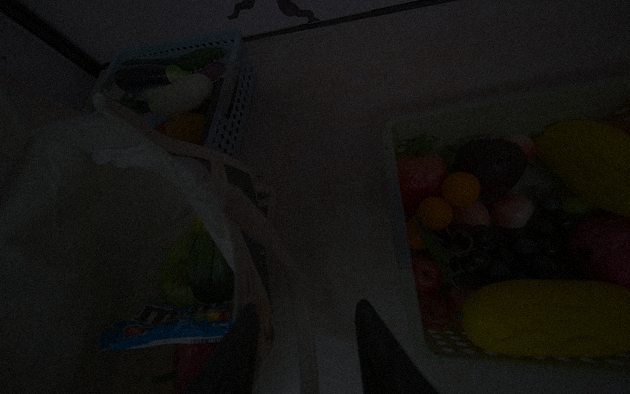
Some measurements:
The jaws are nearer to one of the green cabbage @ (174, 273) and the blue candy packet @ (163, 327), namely the blue candy packet.
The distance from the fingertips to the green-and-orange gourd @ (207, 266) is 18.2 centimeters.
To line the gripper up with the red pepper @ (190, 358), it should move 10.6 centimeters to the left and 13.8 centimeters down.
